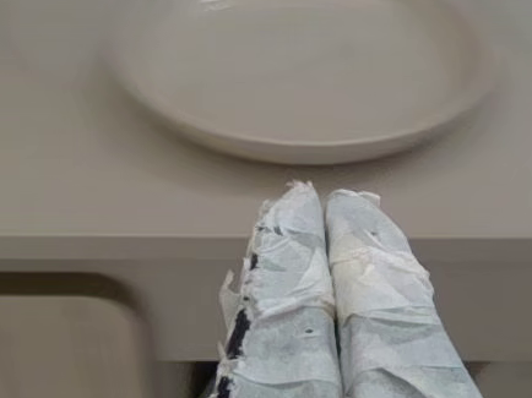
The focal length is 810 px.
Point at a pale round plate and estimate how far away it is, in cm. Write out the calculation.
Location: (300, 58)
Endpoints: (110, 60), (492, 60)
Apparent size = 492 - 110 = 382 px
Real size ~ 19.6 cm
Distance = focal length * real size / apparent size = 810 * 19.6 / 382 = 41.6 cm
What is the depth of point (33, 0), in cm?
48.7
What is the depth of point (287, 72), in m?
0.43
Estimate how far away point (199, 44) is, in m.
0.45
